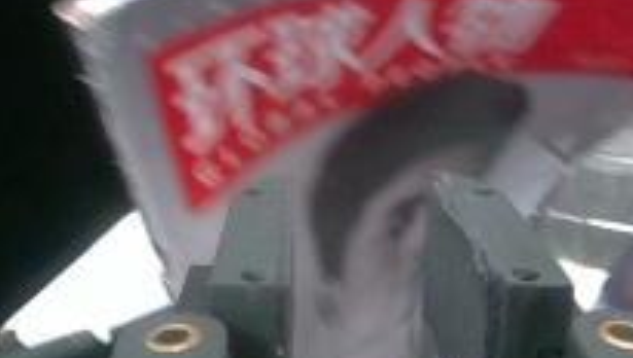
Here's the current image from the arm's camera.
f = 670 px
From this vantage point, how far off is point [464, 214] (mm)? Close to 91mm.
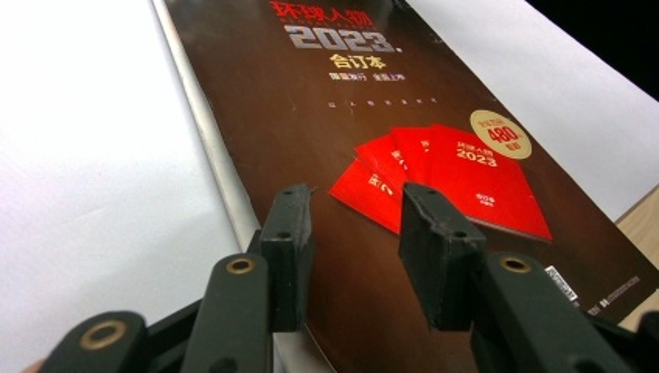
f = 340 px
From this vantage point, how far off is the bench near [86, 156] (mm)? Close to 123mm.
